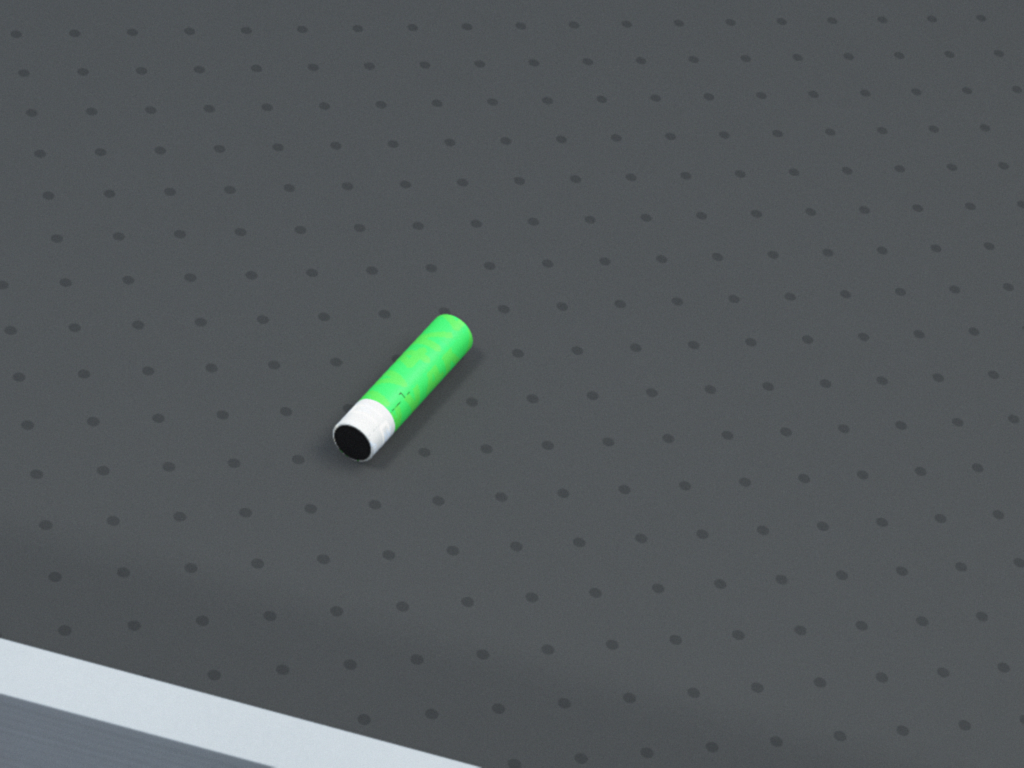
Q1. For the log: distance between point (183, 680) and the battery at (402, 388)? A rough figure will do. Reply in plain English.
A1. Somewhere around 91 mm.

Q2. When you look at this photo, can you tell me which of the two, point (879, 30) or the battery at (402, 388), is positioned farther away from the camera that took it? Reply in plain English.
A2. Point (879, 30) sits farther back.

Q3. How much distance separates the camera from point (412, 395)? A rough figure will do. Reply in plain English.
A3. It's roughly 703 mm from the lens.

Q4. More than 1000 mm between the camera and point (343, 453)? Yes or no?
A4. no

Q5. Would you say point (39, 680) is behind point (183, 680), depth-wise, from the camera's view? Yes or no?
A5. no

Q6. I'd like to know the distance between point (879, 30) and point (173, 760). A rough figure will do. Reply in plain English.
A6. My estimate is 511 mm.

Q7. How far is point (421, 366) from where the picture was taken? A rough figure will do. Reply in plain English.
A7. Roughly 708 mm.

Q8. So how far away from us is point (173, 760) in this picture? A rough figure will do. Reply in plain English.
A8. I'd estimate 365 mm.

